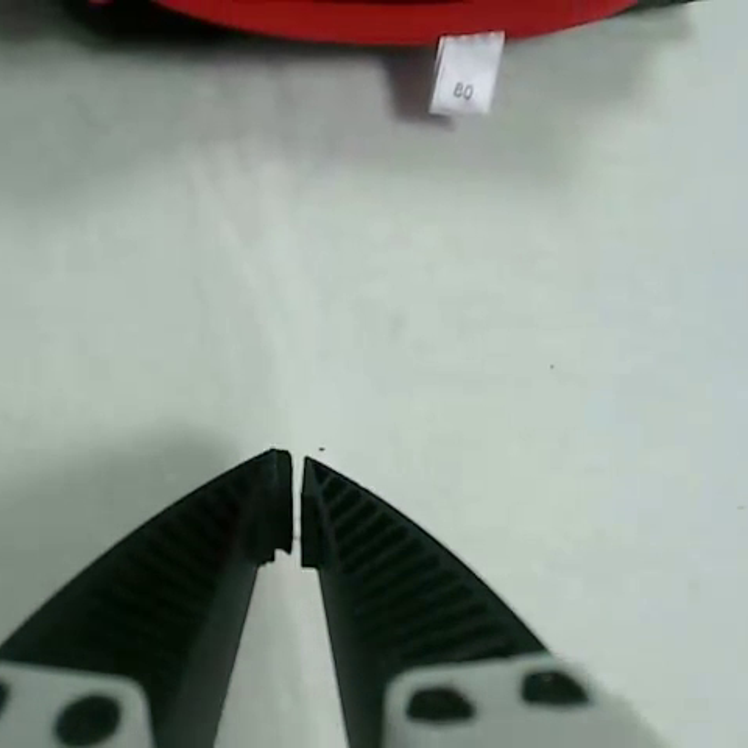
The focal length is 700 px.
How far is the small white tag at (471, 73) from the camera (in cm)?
16.4
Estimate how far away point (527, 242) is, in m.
0.162
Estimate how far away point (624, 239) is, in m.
0.167
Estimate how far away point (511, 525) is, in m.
0.151
